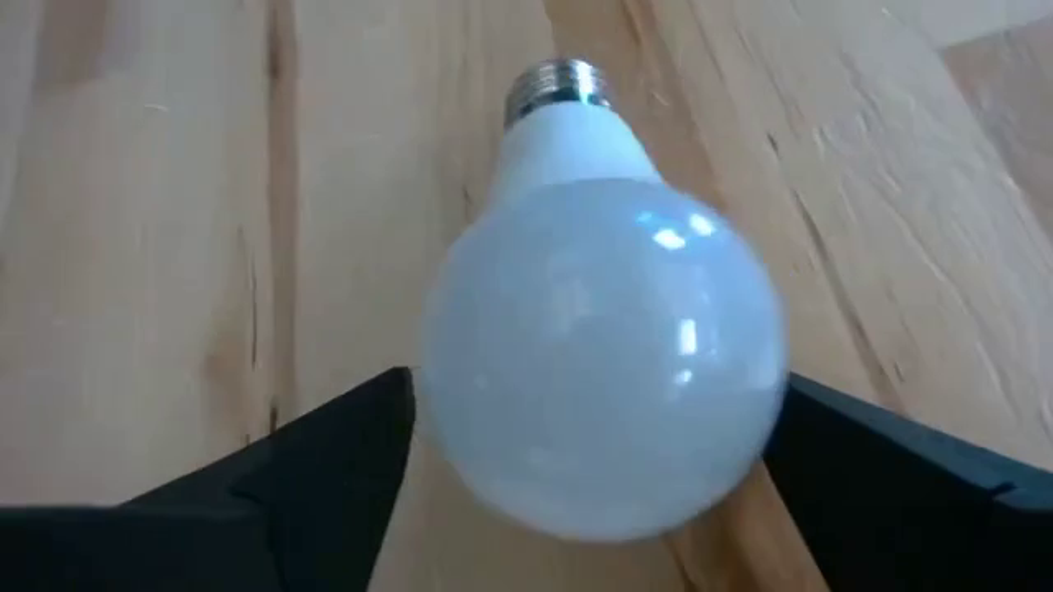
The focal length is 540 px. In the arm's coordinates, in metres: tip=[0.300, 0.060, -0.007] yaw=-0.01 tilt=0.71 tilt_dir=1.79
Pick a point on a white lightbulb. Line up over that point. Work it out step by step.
White lightbulb: at (604, 364)
Going straight down, the gripper lands at: (587, 391)
Gap right in the image: about 0.006 m
Gap up in the image: about -0.003 m
Image right, in the arm's axes = (cos(yaw), sin(yaw)) = (cos(-0.01), sin(-0.01)) = (1.000, -0.010)
Image up, in the arm's axes = (-sin(yaw), cos(yaw)) = (0.010, 1.000)
Move = gap right * image right + gap up * image up = 0.006 * (1.000, -0.010) + (-0.003) * (0.010, 1.000) = (0.006, -0.003) m
Target = tip + move = (0.300, 0.060) + (0.006, -0.003) = (0.306, 0.057) m
Distance to move = sqrt(0.006^2 + (-0.003)^2) = 0.007 m
Already lined up (within 0.02 m)? 0.007 < 0.02, so yes
